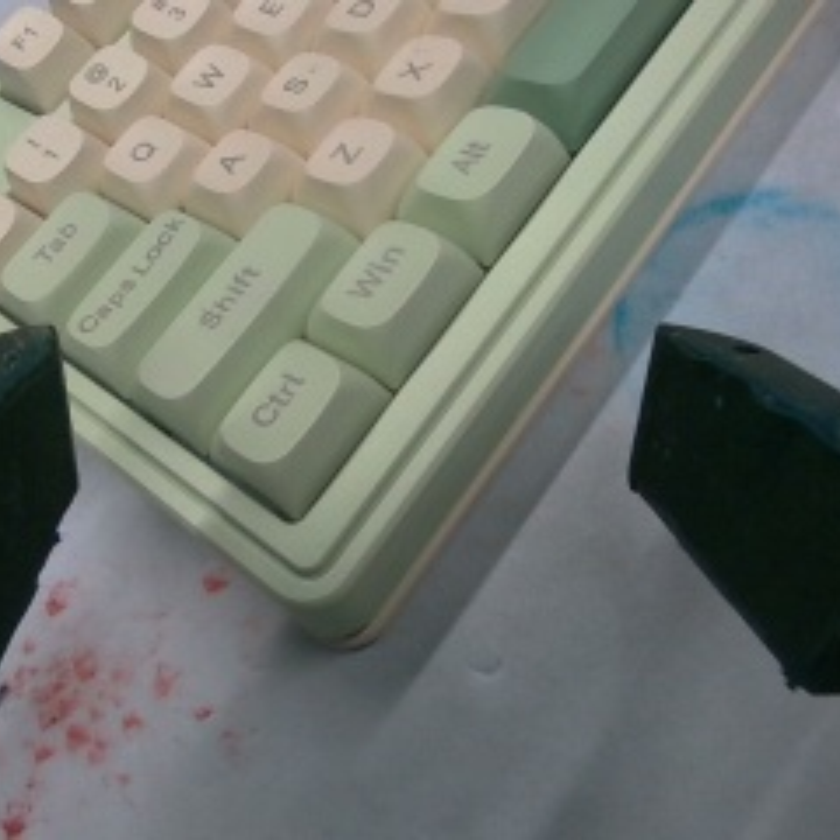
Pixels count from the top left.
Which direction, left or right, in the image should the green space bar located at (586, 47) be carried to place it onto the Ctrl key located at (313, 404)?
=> left
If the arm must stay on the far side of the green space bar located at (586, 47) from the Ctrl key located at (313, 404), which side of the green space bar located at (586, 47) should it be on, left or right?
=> right
